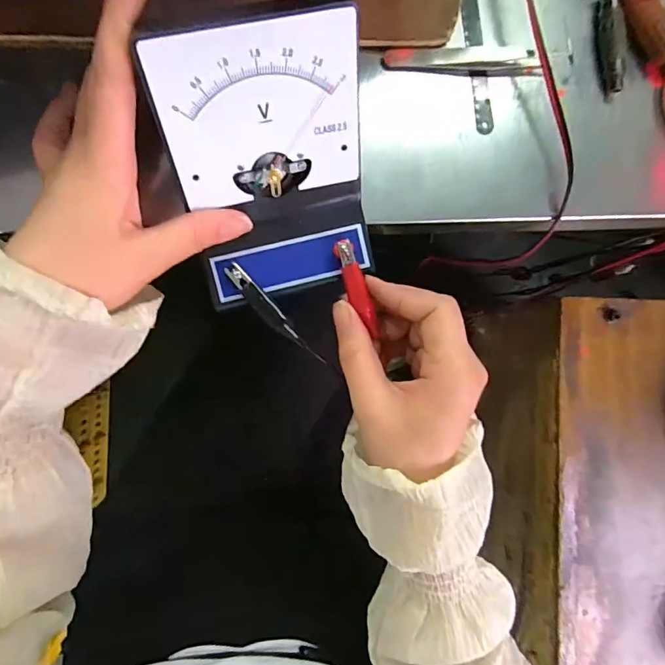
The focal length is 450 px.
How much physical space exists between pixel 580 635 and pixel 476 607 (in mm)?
224

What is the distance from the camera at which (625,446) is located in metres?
0.442

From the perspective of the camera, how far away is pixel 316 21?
7.35 inches

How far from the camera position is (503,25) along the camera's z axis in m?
0.307

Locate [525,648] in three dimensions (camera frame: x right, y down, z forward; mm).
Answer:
(200, 327, 479)

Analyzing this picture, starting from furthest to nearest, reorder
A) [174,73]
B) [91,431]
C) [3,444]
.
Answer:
[91,431]
[3,444]
[174,73]

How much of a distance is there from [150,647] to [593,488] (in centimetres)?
44.3

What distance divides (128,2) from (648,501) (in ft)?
1.815

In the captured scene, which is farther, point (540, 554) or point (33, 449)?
point (540, 554)

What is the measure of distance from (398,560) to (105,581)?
32.3 cm

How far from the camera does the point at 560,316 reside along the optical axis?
429mm

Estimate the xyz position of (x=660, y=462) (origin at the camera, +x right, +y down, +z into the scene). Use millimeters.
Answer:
(318, 125, 448)

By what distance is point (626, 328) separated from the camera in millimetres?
439

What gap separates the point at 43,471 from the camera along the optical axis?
0.239 metres

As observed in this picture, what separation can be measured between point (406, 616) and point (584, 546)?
23.0 cm

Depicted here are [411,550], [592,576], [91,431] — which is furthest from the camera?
[91,431]

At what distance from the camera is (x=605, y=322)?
432 mm

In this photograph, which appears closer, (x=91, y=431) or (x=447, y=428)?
(x=447, y=428)

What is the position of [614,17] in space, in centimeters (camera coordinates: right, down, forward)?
(18.2, -20.5, 29.2)

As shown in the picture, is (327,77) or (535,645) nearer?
(327,77)

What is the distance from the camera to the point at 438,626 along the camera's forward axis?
0.289m

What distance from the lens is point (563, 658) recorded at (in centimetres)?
42.6
